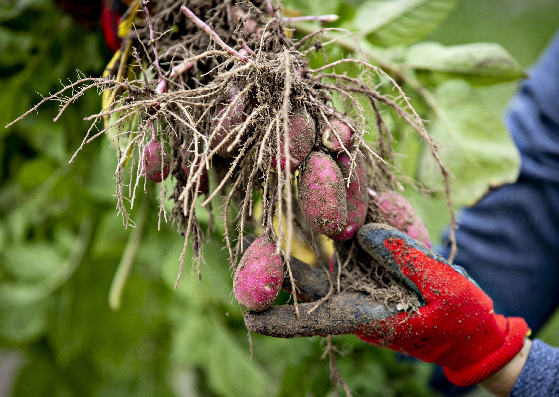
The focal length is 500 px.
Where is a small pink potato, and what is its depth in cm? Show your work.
Location: (353, 196)
Endpoints: (350, 238), (358, 154)
Apparent size = √((358 - 350)² + (238 - 154)²) = 84 px
Real size ≈ 5.8 cm
Depth = focal length · real size / apparent size = 500 · 5.8 / 84 = 34.5 cm
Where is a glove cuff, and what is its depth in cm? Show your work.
Location: (494, 357)
Endpoints: (456, 385), (527, 327)
Apparent size = √((527 - 456)² + (385 - 327)²) = 92 px
Real size ≈ 6.9 cm
Depth = focal length · real size / apparent size = 500 · 6.9 / 92 = 37.5 cm
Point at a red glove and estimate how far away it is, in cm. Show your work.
Location: (422, 331)
Endpoints: (250, 313), (527, 331)
Apparent size = √((527 - 250)² + (331 - 313)²) = 278 px
Real size ≈ 19.0 cm
Depth = focal length · real size / apparent size = 500 · 19.0 / 278 = 34.2 cm
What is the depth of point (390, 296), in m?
0.34
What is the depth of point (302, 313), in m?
0.33
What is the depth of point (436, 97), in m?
0.53
